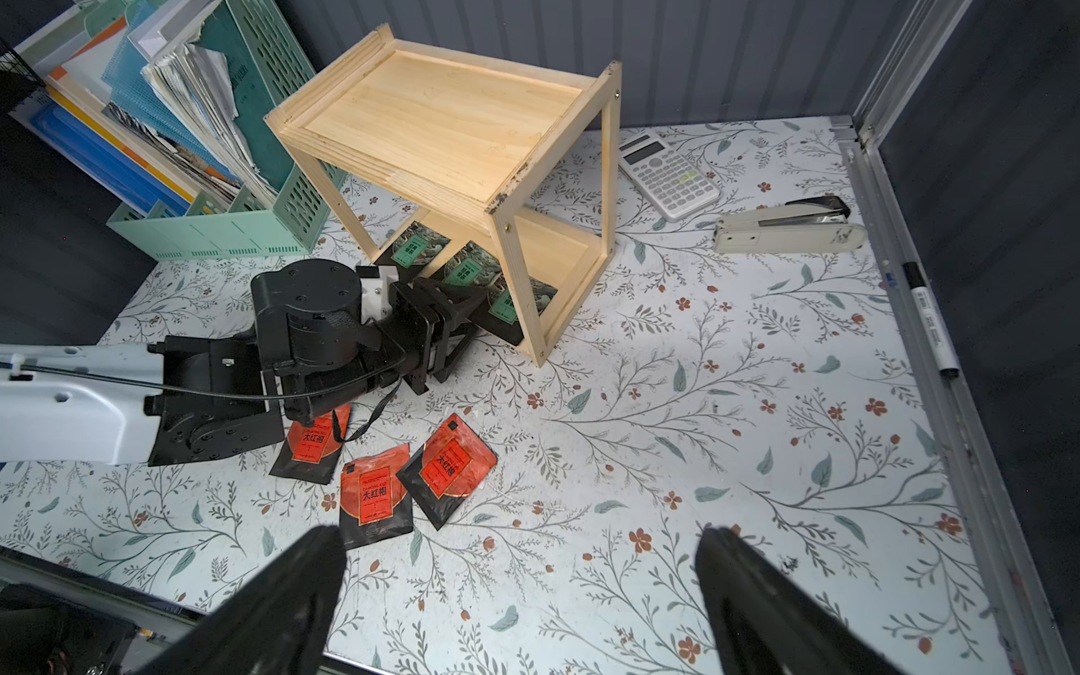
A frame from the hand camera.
the calculator at pixel 668,172 ↔ the light wooden shelf at pixel 437,123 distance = 35.0 cm
the stapler at pixel 789,232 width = 5.8 cm
the calculator at pixel 668,172 depth estimate = 54.5 cm
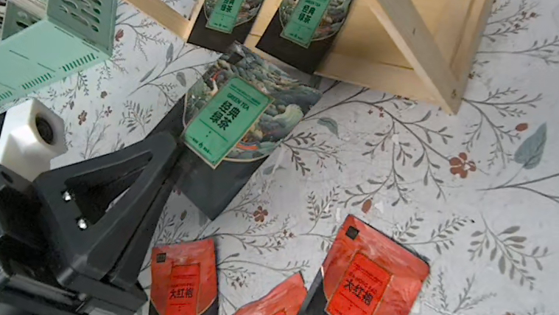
the green bag at pixel 232,123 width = 8.6 cm
the green bag at pixel 232,123 depth estimate = 27.9 cm
